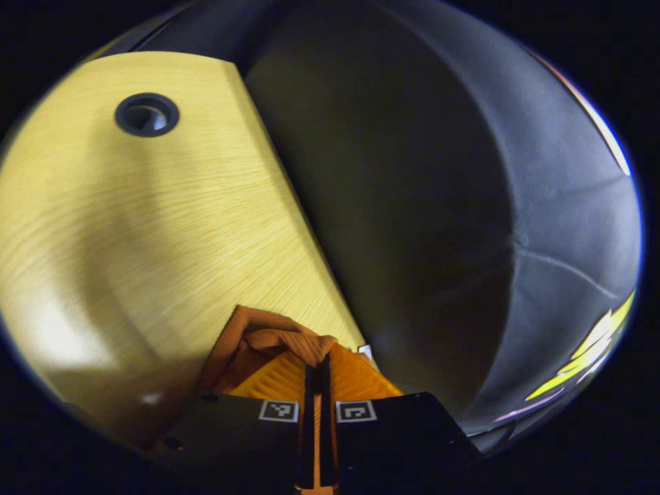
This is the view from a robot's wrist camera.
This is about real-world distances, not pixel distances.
Q1. How far off is the point at 292,141 from the point at 298,201? Round it.
A1. 7 cm

Q2. distance from camera to the point at 182,316? Round it.
A2. 11 cm

Q3. distance camera the point at 364,202
Round it.
A3. 18 cm

Q4. Estimate the distance from the camera to the point at 315,124. Round it.
A4. 17 cm

Q5. From where this photo was taken, how far away is the point at 218,274? Round it.
A5. 14 cm

Q6. distance the point at 272,96 and the point at 218,274
Round it.
A6. 21 cm

Q7. How much distance lies between the point at 182,316 and the point at 315,124, point to point? Round it.
A7. 20 cm

